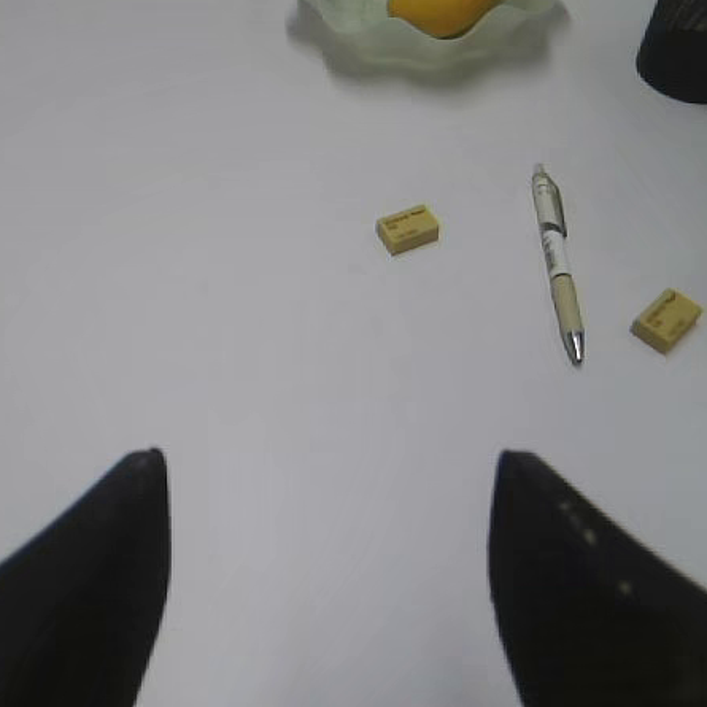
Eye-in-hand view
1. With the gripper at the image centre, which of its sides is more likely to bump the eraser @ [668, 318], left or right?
right
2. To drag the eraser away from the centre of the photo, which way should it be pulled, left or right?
right
